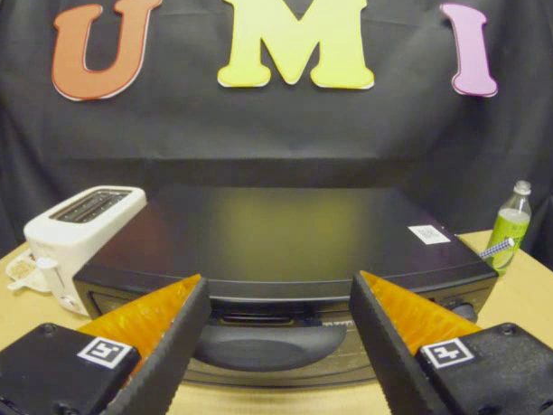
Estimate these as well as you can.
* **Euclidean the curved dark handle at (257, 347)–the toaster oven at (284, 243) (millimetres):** 109
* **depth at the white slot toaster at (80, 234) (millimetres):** 297
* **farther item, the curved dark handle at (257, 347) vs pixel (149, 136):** pixel (149, 136)
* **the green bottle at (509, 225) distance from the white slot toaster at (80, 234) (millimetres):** 600
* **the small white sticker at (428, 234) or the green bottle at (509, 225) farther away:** green bottle
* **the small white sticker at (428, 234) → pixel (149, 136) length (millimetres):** 578
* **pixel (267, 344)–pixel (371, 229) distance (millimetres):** 162
